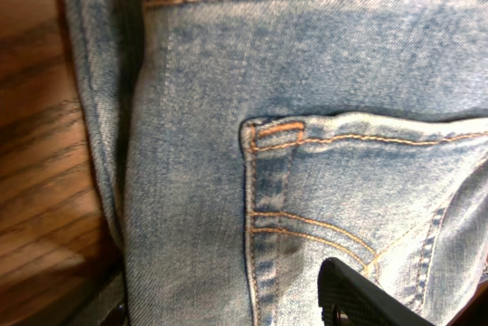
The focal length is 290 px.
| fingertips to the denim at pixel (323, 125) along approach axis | 2.4 centimetres. |
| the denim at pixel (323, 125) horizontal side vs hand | Right. |
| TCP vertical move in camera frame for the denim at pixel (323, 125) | Up. |
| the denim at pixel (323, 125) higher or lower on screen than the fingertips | Higher. |
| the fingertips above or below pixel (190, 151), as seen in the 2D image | Below. |
